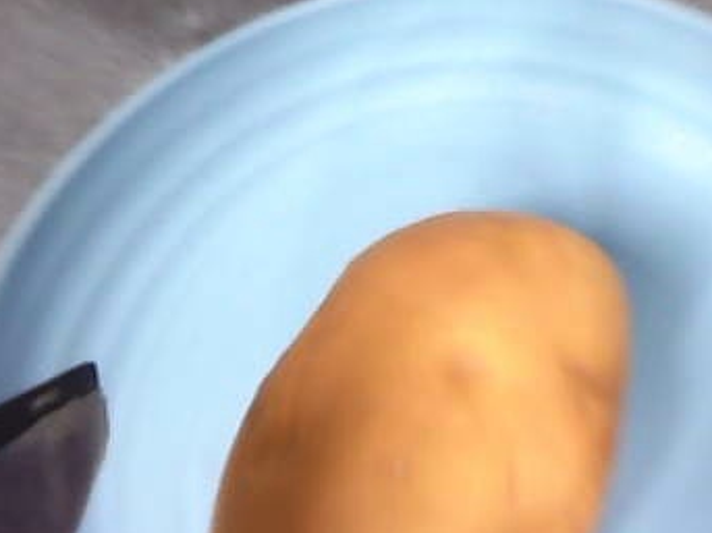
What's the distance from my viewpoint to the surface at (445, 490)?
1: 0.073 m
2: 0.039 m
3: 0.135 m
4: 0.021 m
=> 3
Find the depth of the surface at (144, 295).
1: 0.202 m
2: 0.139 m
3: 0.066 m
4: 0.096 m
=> 1
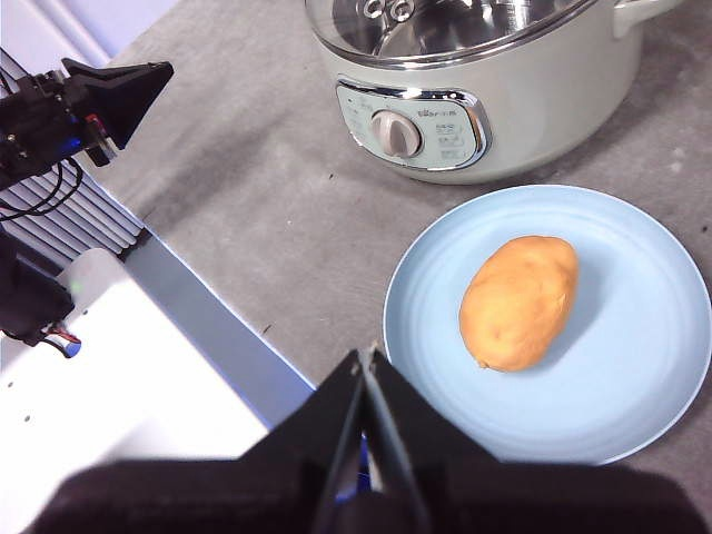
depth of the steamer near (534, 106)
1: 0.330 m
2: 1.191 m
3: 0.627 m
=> 1
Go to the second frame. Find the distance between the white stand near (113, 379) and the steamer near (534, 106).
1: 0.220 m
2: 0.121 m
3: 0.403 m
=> 3
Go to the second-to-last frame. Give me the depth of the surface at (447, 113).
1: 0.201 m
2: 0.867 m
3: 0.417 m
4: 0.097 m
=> 1
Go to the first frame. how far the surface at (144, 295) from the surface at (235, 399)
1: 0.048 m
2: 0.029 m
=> 2
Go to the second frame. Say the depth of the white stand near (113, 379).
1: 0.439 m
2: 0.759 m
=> 1
